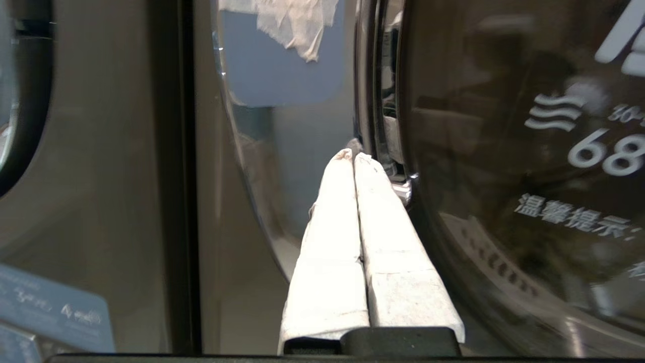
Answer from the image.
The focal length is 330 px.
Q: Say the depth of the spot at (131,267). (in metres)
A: 0.276 metres
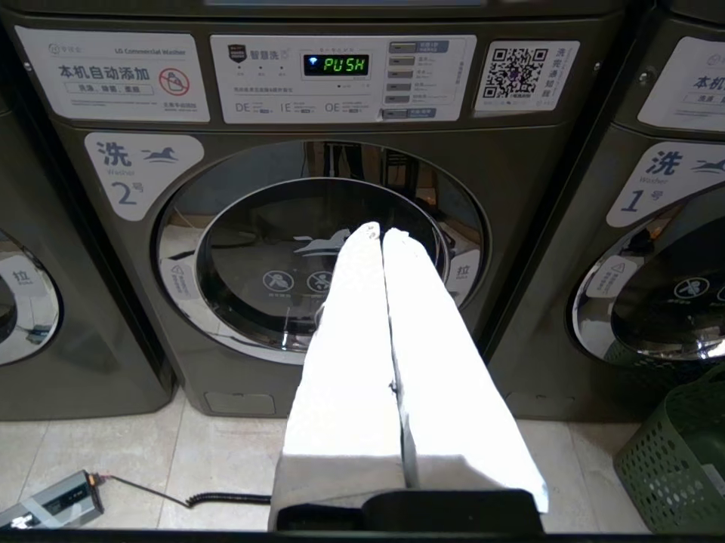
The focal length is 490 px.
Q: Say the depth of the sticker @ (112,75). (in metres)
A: 0.530 metres
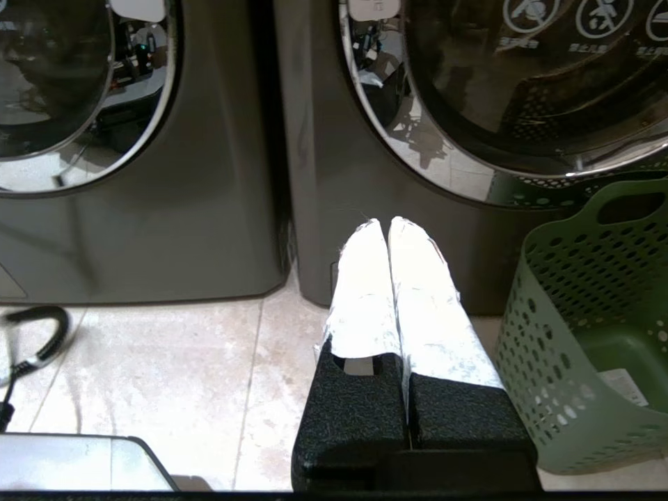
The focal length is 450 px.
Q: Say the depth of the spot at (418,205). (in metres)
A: 0.647 metres
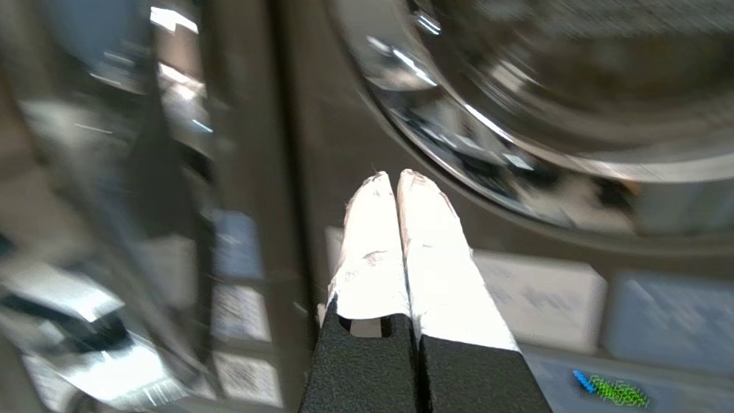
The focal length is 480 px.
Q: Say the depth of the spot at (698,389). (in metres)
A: 0.457 metres
